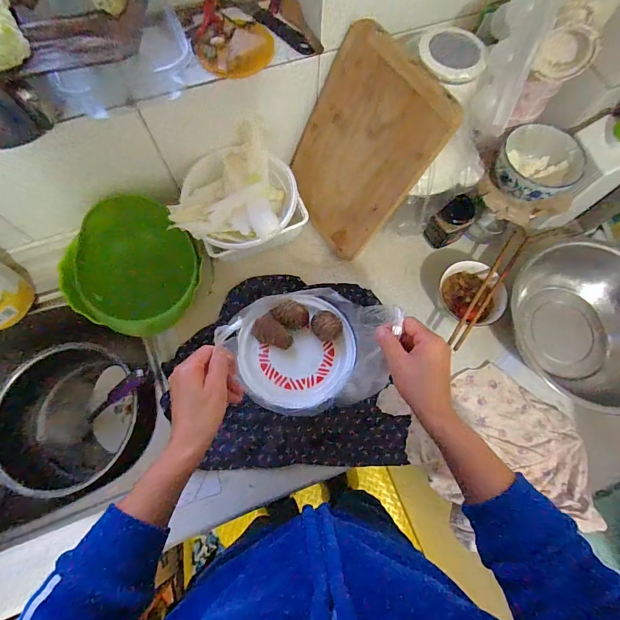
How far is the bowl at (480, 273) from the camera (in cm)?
60.1
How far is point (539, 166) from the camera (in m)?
0.503
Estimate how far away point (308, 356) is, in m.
0.477
